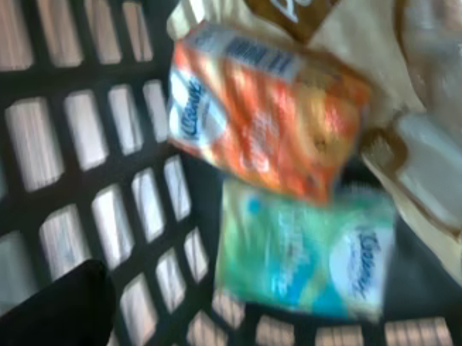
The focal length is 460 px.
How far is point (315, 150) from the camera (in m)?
0.172
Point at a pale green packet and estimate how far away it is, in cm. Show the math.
Location: (305, 253)
Edges: (221, 241), (390, 256)
Size in pixels = √((390 − 221)² + (256 − 241)²) = 170 px
Real size ≈ 7.3 cm
Depth = focal length × real size ÷ size in pixels = 460 × 7.3 ÷ 170 = 19.8 cm
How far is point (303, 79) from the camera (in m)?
0.168
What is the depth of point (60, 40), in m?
0.154
